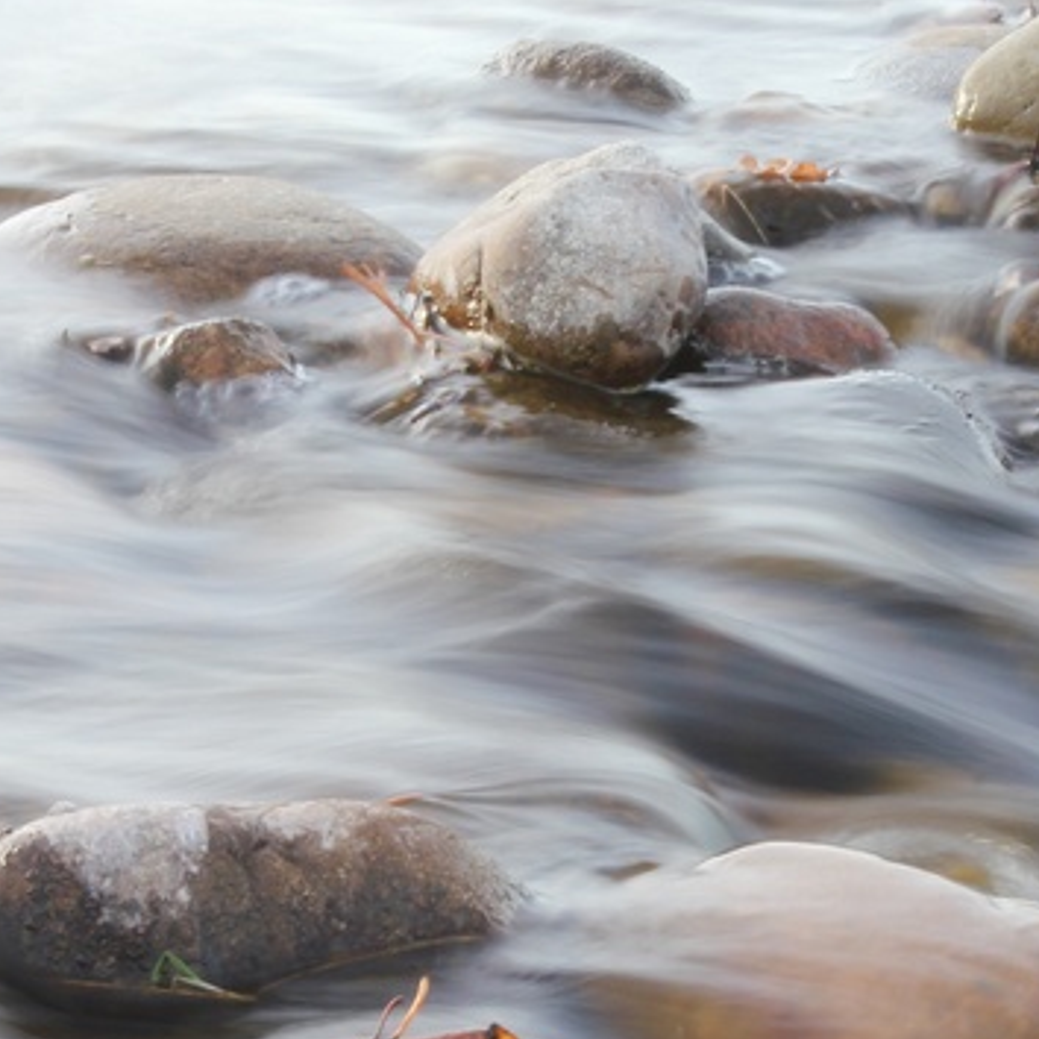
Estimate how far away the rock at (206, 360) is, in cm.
511.3
